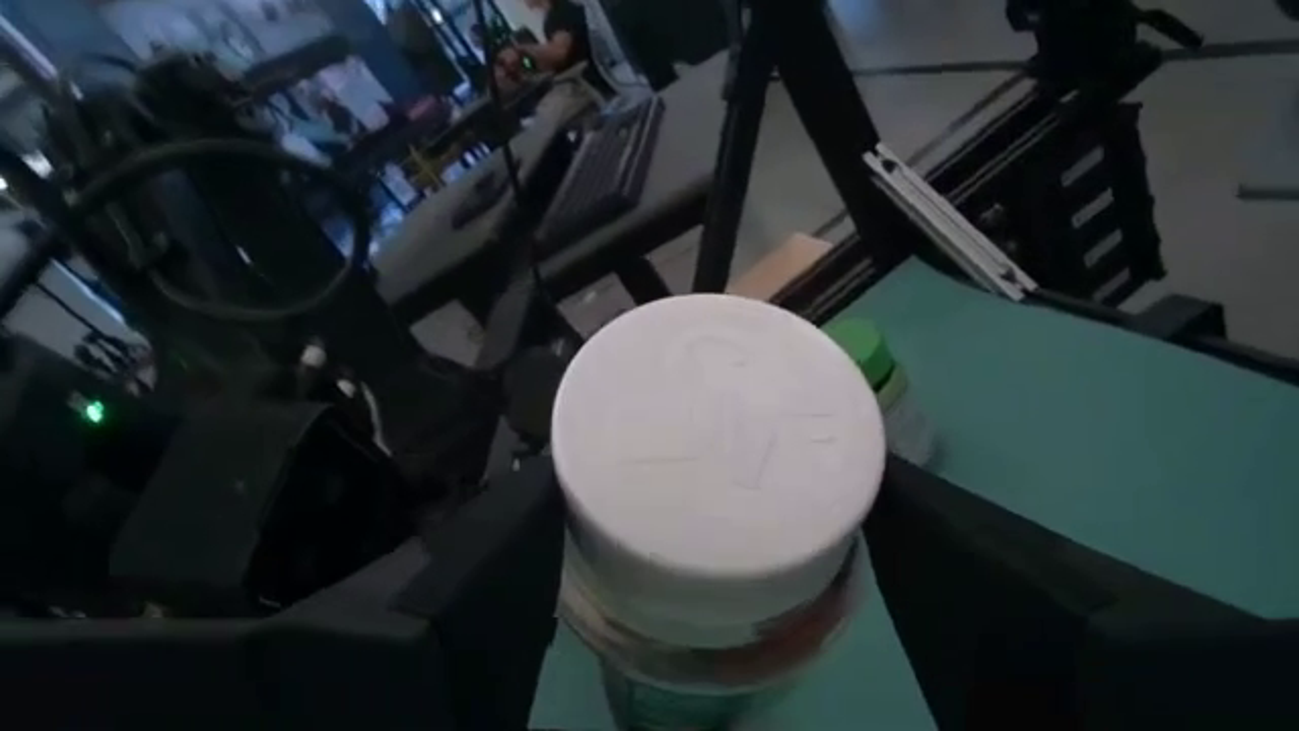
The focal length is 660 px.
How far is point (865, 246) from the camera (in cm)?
54.0
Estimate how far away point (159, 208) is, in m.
0.282
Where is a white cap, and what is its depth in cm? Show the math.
Location: (719, 425)
Edge pixels: (680, 297), (764, 620)
Apparent span = sqrt((764 - 680)**2 + (620 - 297)**2) = 334 px
Actual span ~ 5.0 cm
Distance from the camera = focal length * actual span / apparent span = 660 * 5.0 / 334 = 9.9 cm
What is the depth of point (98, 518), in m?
0.168
